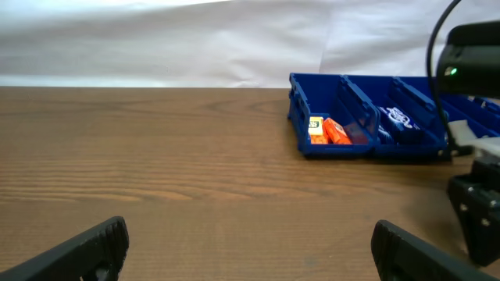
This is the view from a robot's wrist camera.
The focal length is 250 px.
* **the tray near [332, 150] range from camera:** 14.5 inches
* **distance, fingertips to the orange candies near [328, 130]:** 13.3 inches
* **required lateral move for the blue-wrapped candy near [398, 117]:** right
* **forward distance from the fingertips along the tool axis to the blue-wrapped candy near [398, 117]:** 12.7 inches
* **lateral move to align with the tray near [332, 150]:** 4.4 inches right
